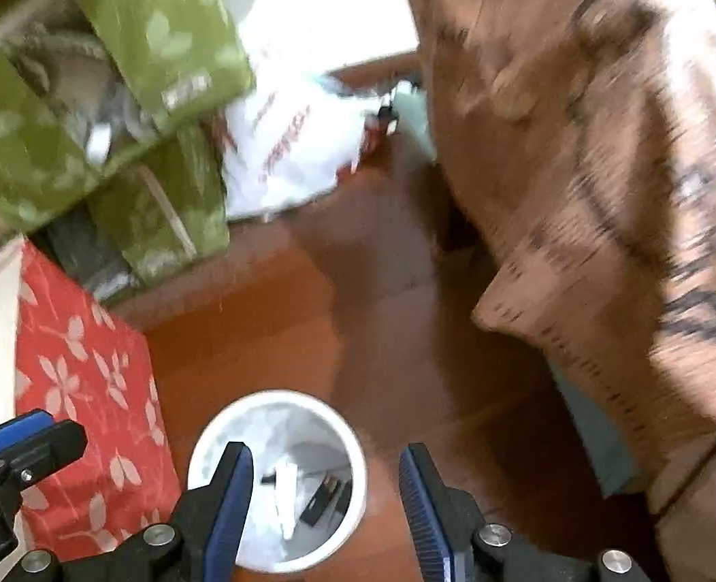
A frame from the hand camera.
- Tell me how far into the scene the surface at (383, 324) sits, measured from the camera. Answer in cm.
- 65.3 cm.
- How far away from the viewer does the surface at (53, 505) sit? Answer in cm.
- 27.6 cm.
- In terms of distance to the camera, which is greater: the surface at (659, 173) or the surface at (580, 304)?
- The surface at (580, 304).
